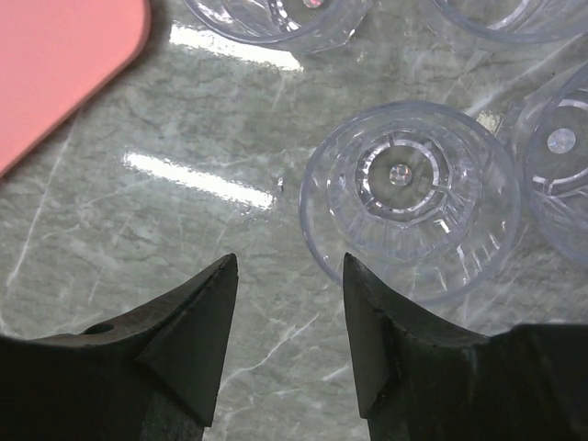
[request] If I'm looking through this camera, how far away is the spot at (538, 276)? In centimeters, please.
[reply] 22.0 cm
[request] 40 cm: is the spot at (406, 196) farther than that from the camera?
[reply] No
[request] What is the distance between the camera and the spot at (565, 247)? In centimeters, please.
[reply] 21.2 cm
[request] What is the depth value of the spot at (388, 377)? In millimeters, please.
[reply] 67 mm
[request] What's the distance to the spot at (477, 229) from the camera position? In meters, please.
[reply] 0.222 m
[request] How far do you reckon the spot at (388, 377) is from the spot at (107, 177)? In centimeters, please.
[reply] 27.8 cm
